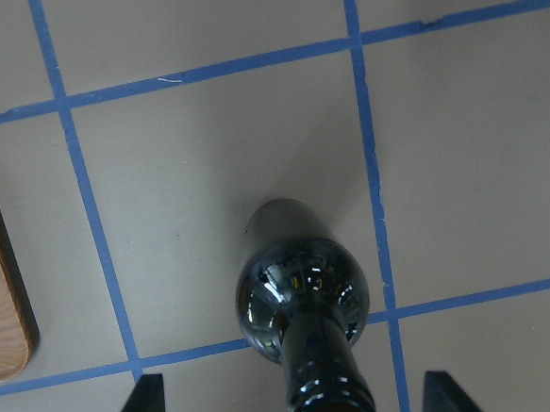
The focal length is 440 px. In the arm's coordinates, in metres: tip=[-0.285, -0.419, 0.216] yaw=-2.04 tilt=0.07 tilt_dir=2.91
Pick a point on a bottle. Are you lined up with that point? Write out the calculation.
Bottle: pixel (302, 299)
Where the gripper would land: (291, 384)
Error right in the image ≈ 0.011 m
Error up in the image ≈ 0.014 m
Image right, in the arm's axes = (cos(yaw), sin(yaw)) = (cos(-2.04), sin(-2.04)) = (-0.452, -0.892)
Image up, in the arm's axes = (-sin(yaw), cos(yaw)) = (0.892, -0.452)
Move = error right × image right + error up × image up = 0.011 × (-0.452, -0.892) + 0.014 × (0.892, -0.452) = (0.008, -0.016) m
Goal = tip + move = (-0.285, -0.419) + (0.008, -0.016) = (-0.277, -0.435) m
Length of the move = √(0.008² + (-0.016)²) = 0.018 m
Lined up (within 0.02 m)? 0.018 < 0.02, so yes
